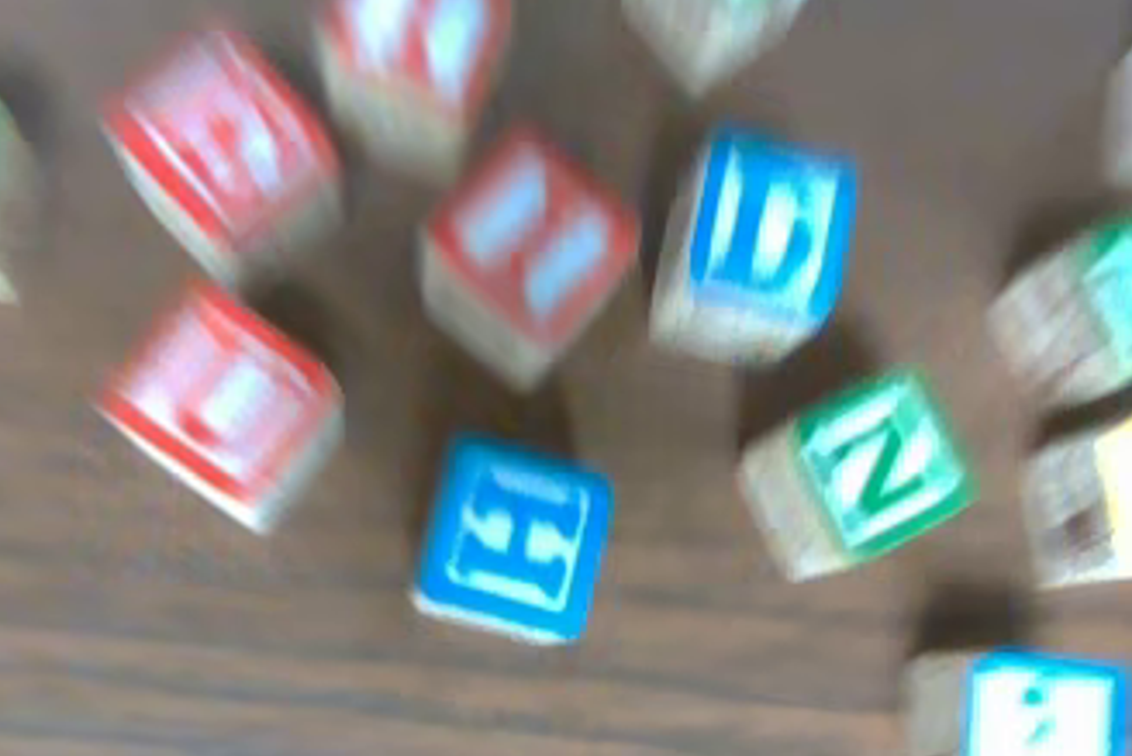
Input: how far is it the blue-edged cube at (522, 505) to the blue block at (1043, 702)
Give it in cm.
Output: About 10.8 cm
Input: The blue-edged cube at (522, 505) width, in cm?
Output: About 3.1 cm
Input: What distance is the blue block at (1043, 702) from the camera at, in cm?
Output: About 21.5 cm
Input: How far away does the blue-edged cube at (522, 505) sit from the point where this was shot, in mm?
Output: About 205 mm
